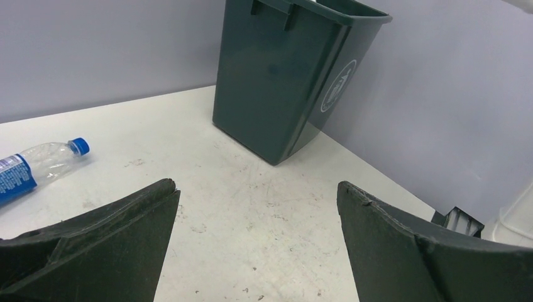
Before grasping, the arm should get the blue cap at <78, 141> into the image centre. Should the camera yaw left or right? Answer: left
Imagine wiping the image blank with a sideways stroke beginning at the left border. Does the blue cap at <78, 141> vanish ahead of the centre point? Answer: yes
